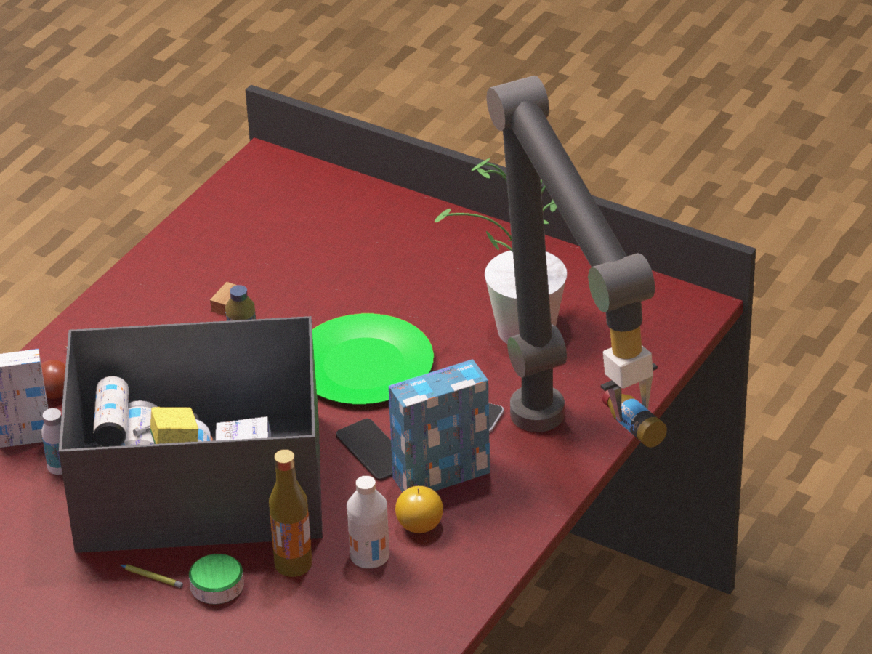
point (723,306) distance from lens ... 4.7 m
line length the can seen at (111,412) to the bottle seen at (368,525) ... 0.5 m
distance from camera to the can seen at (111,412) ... 4.3 m
